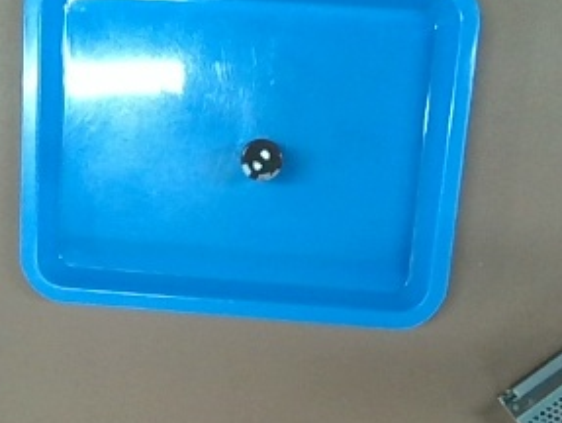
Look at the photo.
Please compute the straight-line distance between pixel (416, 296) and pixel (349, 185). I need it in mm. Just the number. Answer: 102
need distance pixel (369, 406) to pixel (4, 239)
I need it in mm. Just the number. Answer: 333
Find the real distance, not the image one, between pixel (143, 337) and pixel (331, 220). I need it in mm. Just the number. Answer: 182
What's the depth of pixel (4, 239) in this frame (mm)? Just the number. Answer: 612
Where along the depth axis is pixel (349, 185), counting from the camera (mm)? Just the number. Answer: 612
